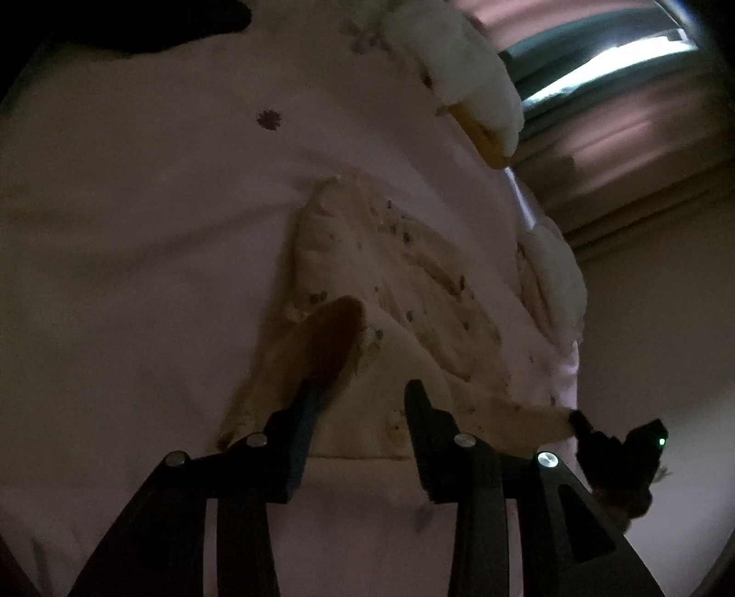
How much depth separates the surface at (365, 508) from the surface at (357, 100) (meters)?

0.194 m

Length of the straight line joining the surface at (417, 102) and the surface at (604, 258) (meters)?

1.505 m

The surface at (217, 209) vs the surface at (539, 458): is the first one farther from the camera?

yep

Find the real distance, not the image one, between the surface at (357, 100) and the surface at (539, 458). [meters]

0.474 m

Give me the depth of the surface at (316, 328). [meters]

0.145 m

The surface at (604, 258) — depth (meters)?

1.182 m

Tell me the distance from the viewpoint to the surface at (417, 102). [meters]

0.399 m

